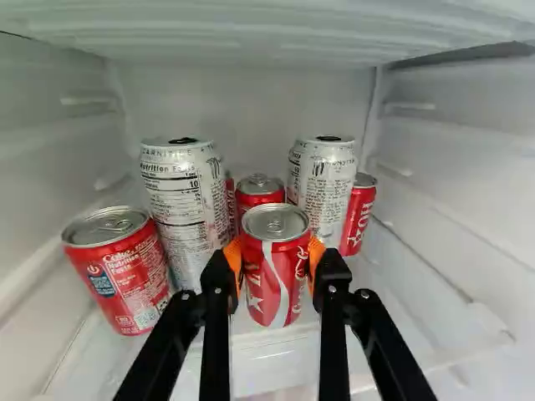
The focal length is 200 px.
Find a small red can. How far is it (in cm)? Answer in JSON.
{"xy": [364, 185], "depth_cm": 22.2}
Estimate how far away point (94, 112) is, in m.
0.212
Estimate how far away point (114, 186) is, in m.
0.242
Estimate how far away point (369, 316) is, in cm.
11.0
